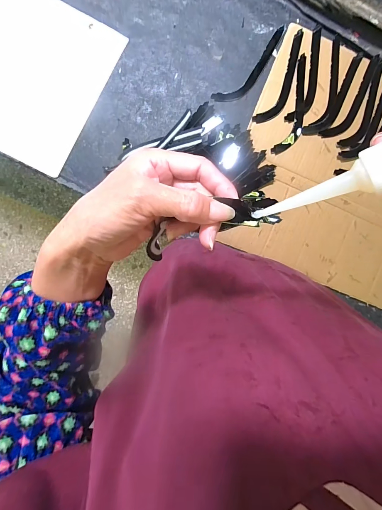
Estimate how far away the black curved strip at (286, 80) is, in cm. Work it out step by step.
Endpoints: (302, 29), (254, 123)
Actual size ≈ 21.9 cm
Size in the image = sqrt((302 - 254)^2 + (123 - 29)^2) = 106 px
Focal length ≈ 270 px
Distance from the camera = focal length * actual size / size in the image = 270 * 21.9 / 106 = 55.8 cm
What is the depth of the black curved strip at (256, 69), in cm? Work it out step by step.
Endpoints: (284, 29), (213, 101)
Actual size ≈ 21.1 cm
Size in the image = sqrt((284 - 213)^2 + (101 - 29)^2) = 101 px
Distance from the camera = focal length * actual size / size in the image = 270 * 21.1 / 101 = 56.4 cm
